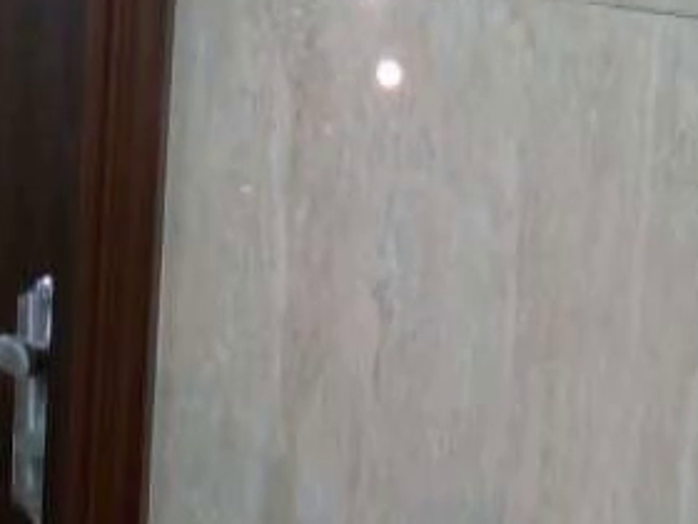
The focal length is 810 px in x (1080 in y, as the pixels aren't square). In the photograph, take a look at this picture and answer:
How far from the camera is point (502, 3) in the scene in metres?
0.58

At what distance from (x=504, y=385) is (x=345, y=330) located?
0.386ft

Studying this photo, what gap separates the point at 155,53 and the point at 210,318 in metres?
0.14

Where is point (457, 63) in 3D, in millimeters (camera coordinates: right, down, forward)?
(79, -105, 582)

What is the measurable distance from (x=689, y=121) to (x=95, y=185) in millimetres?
418

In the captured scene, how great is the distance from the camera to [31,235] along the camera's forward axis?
2.287ft

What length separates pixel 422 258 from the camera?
1.887 ft

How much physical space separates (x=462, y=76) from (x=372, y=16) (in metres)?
0.07

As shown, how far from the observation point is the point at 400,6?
0.59m

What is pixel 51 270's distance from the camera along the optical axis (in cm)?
69.3

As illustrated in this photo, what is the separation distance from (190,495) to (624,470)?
1.022 ft

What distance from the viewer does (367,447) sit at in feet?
1.87

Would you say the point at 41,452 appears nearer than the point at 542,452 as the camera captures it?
No

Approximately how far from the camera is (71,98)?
70.1 centimetres

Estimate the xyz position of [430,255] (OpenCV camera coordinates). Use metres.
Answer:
(0.059, -0.003, 0.575)

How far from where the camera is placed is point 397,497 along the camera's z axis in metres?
0.57

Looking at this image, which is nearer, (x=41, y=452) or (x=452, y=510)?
(x=452, y=510)

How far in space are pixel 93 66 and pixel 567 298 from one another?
351mm

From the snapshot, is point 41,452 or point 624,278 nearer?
point 624,278

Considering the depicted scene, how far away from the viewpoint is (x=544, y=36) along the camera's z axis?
579mm

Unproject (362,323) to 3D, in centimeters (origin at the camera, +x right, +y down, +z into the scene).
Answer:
(1.1, 3.3, 57.5)
